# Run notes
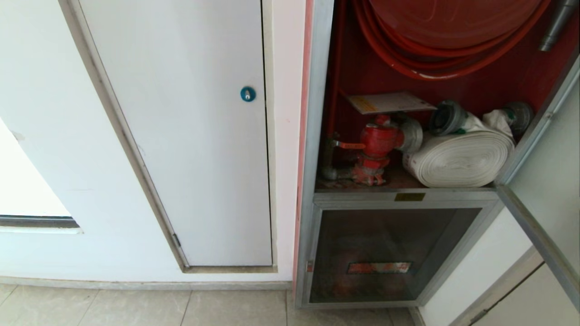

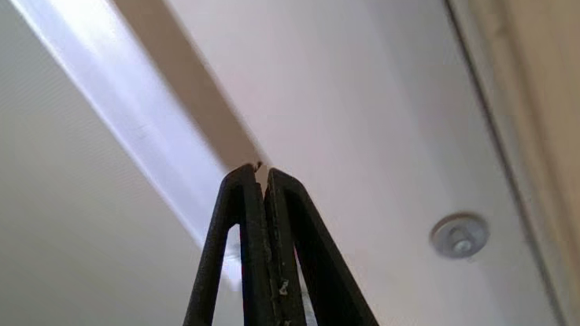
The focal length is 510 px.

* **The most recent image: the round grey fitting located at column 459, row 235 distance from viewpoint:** 50.3 cm
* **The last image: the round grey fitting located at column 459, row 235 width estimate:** 5.7 cm
